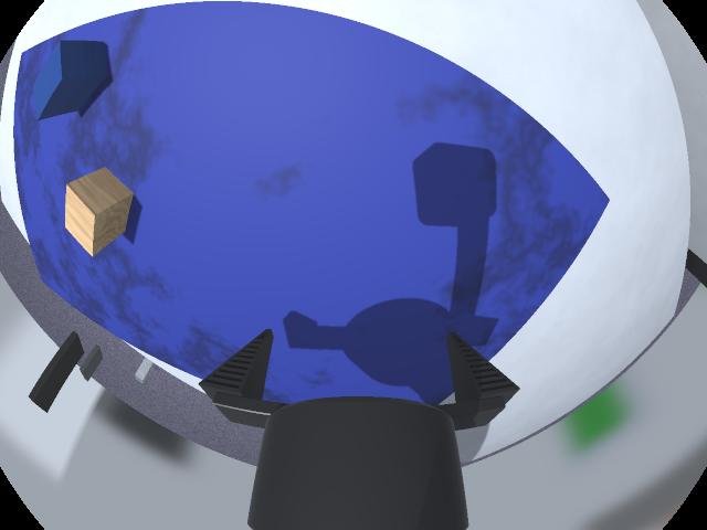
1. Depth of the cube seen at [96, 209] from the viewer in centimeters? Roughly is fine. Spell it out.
eight centimetres
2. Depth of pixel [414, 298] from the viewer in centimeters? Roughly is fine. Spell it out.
fourteen centimetres
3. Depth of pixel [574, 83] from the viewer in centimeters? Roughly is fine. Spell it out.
seven centimetres
